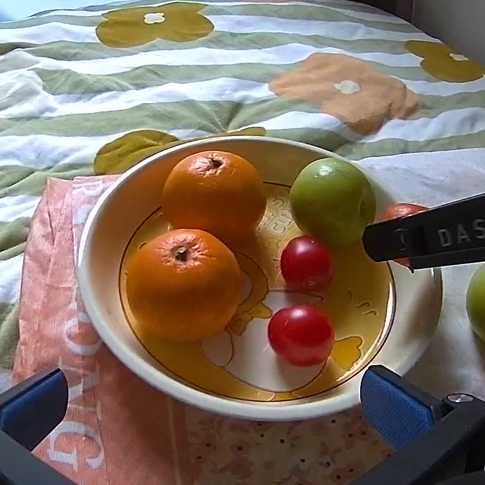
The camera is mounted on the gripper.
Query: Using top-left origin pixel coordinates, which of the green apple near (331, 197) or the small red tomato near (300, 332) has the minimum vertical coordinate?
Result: The green apple
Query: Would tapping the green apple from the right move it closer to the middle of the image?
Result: Yes
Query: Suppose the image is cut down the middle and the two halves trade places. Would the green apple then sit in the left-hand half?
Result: Yes
